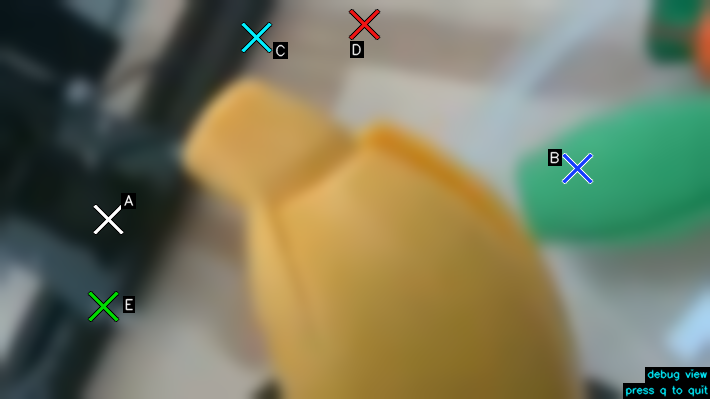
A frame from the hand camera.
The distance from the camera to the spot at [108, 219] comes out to 52cm.
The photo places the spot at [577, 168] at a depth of 29cm.
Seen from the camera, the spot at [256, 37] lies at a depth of 56cm.
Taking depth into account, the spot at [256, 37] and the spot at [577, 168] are 32cm apart.
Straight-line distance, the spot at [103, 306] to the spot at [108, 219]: 5cm.
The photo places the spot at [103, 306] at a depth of 51cm.
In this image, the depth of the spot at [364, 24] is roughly 49cm.
